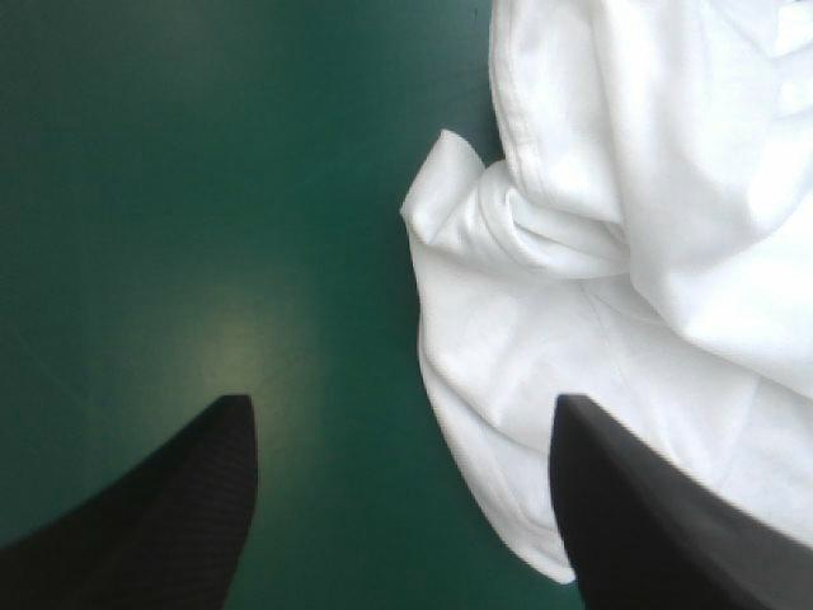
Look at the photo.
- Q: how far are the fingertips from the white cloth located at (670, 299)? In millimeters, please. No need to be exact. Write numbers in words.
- one hundred forty-four millimetres
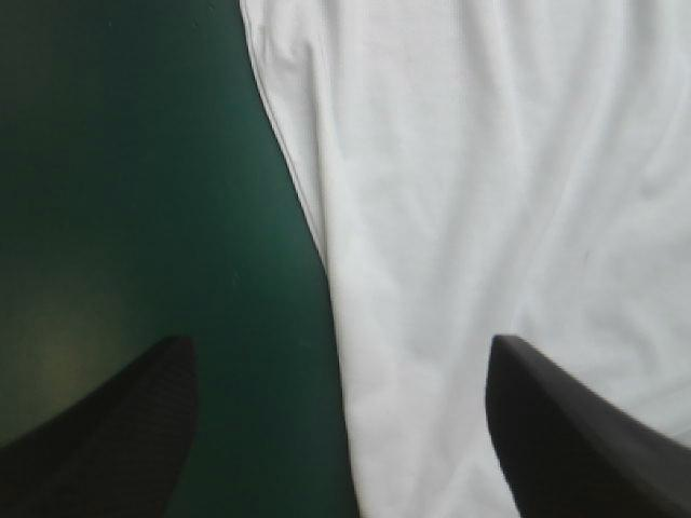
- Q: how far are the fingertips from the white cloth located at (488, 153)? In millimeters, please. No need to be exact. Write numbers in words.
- two hundred four millimetres
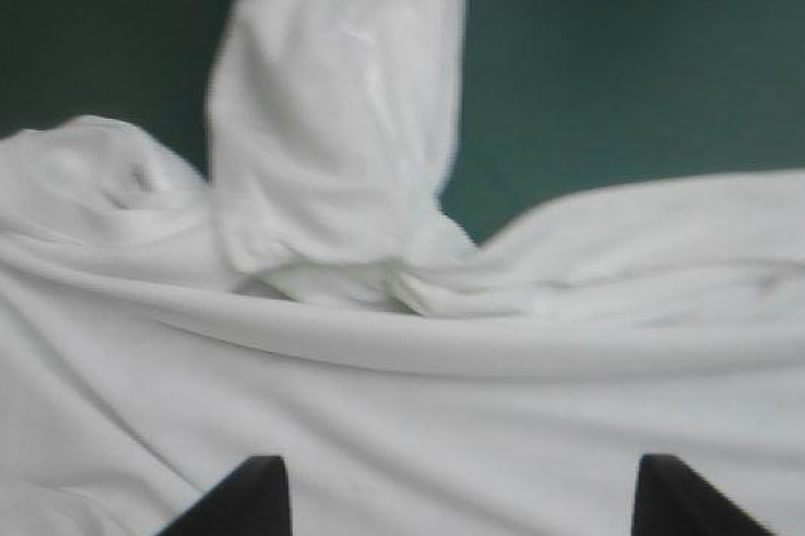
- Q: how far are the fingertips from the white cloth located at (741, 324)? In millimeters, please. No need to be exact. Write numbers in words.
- two hundred sixty-three millimetres
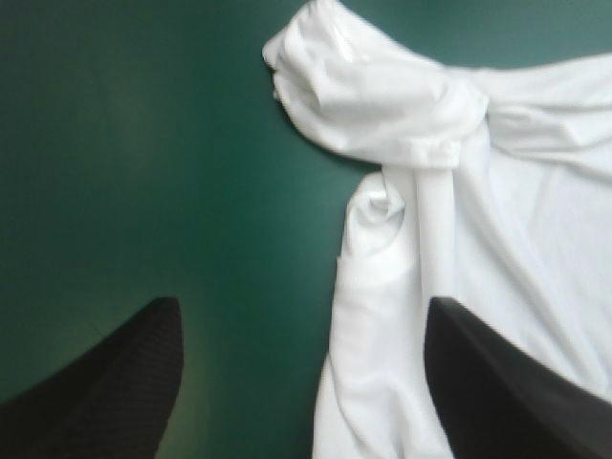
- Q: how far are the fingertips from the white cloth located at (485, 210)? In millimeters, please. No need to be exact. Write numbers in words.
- two hundred ninety-two millimetres
